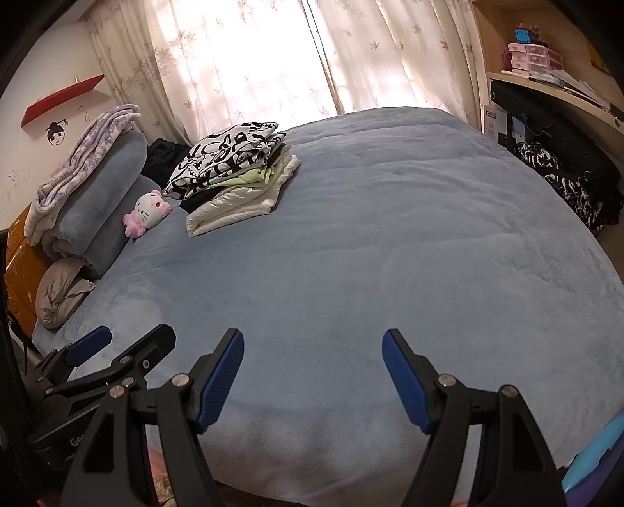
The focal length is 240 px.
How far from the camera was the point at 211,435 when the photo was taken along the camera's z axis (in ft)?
0.713

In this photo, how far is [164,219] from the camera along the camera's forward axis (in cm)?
78.7

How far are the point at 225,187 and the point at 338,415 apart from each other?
1.744ft

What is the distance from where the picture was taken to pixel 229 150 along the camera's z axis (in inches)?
20.50

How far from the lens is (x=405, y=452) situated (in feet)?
0.533

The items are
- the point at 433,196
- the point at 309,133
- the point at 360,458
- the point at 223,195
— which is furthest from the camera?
the point at 309,133

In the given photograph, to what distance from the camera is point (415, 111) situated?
895mm

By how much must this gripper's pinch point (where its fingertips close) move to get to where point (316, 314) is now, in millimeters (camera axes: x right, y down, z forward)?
(4, 24, 186)

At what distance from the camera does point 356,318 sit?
0.294m

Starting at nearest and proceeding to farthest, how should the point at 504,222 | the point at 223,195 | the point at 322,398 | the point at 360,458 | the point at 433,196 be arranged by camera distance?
the point at 360,458 < the point at 322,398 < the point at 504,222 < the point at 433,196 < the point at 223,195

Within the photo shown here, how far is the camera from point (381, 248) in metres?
0.379

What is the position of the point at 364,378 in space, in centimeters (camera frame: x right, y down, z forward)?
(5.5, 11.8, 23.4)

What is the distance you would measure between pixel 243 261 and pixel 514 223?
527 millimetres

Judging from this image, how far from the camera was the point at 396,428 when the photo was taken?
185 mm

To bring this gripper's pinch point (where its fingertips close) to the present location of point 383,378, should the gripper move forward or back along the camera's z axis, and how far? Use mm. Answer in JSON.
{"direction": "forward", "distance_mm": 99}

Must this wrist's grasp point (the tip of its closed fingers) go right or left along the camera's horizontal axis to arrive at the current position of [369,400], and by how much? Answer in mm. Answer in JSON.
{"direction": "right", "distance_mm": 57}

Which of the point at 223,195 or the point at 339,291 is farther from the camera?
the point at 223,195

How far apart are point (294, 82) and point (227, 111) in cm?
43.4

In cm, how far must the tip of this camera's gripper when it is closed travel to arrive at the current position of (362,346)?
15.3

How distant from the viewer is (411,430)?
17.8cm

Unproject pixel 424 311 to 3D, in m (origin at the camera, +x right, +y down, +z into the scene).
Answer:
(0.138, 0.052, 0.271)

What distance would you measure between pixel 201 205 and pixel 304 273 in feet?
1.213

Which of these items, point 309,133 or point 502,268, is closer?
point 502,268

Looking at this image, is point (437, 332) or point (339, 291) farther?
point (339, 291)

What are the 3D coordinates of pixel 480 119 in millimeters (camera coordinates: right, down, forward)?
(923, -824, 879)

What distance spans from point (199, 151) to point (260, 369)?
0.608m

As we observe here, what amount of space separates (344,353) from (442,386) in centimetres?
20.0
